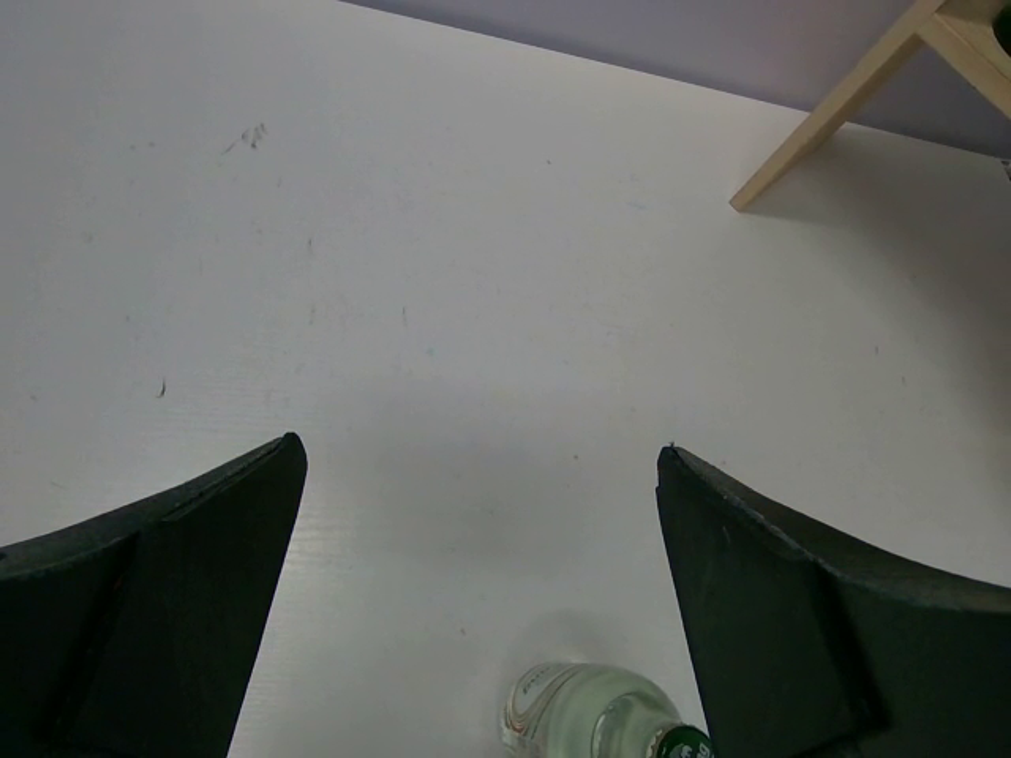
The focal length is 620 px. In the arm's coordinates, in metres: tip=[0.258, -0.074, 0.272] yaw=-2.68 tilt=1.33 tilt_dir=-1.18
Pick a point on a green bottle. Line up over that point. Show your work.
Green bottle: pixel (566, 709)
Spot straight below the gripper: (371, 585)
Offset right in the image ≈ 0.085 m
Offset up in the image ≈ -0.063 m
Image right, in the arm's axes = (cos(yaw), sin(yaw)) = (cos(-2.68), sin(-2.68)) = (-0.895, -0.445)
Image up, in the arm's axes = (-sin(yaw), cos(yaw)) = (0.445, -0.895)
Move = offset right × image right + offset up × image up = 0.085 × (-0.895, -0.445) + (-0.063) × (0.445, -0.895) = (-0.104, 0.019) m
Goal = tip + move = (0.258, -0.074) + (-0.104, 0.019) = (0.154, -0.055) m
Length of the move = √((-0.104)² + 0.019²) = 0.106 m
Already lined up (within 0.02 m)? 0.106 ≥ 0.02, so no
